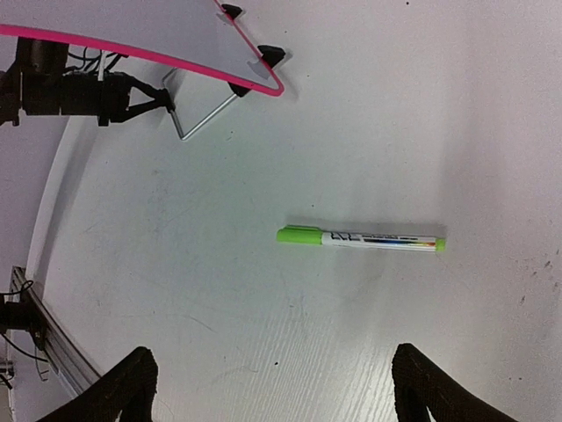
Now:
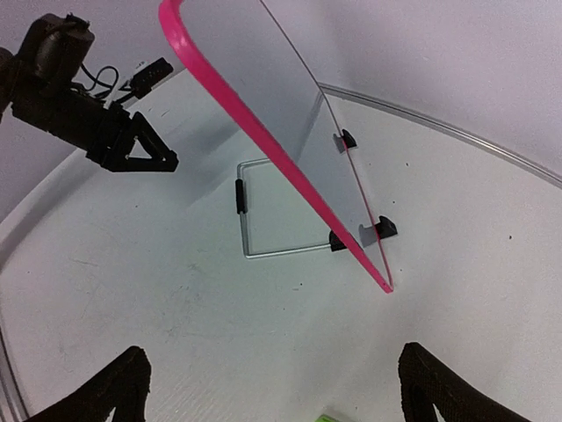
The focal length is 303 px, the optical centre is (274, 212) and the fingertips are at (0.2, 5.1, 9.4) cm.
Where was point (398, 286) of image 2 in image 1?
[305, 90]
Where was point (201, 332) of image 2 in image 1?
[176, 214]
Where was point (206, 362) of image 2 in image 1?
[187, 234]
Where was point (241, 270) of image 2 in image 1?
[185, 151]
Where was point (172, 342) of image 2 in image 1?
[160, 235]
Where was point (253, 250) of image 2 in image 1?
[185, 131]
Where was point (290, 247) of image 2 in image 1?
[211, 113]
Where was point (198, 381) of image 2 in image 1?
[186, 253]
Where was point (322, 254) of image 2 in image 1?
[235, 104]
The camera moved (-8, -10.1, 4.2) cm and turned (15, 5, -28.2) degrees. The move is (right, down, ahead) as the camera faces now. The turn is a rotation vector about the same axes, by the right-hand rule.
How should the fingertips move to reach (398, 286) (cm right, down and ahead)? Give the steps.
Match in image 1: (305, 90)
Lens distortion: too large to triangulate
Estimated depth ≈ 28.6 cm
Right of the camera ≈ 12.6 cm
Down from the camera ≈ 7.6 cm
Offset = (right, down, depth) - fingertips = (12.6, 7.6, 28.6) - (0.2, 5.1, 9.4) = (12.4, 2.5, 19.2) cm
Would the fingertips close on that exact spot? no
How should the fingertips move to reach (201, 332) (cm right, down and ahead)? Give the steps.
Match in image 1: (176, 214)
Lens distortion: too large to triangulate
Estimated depth ≈ 29.5 cm
Right of the camera ≈ -7.7 cm
Down from the camera ≈ 12.7 cm
Offset = (right, down, depth) - fingertips = (-7.7, 12.7, 29.5) - (0.2, 5.1, 9.4) = (-7.9, 7.6, 20.1) cm
Would the fingertips close on that exact spot? no
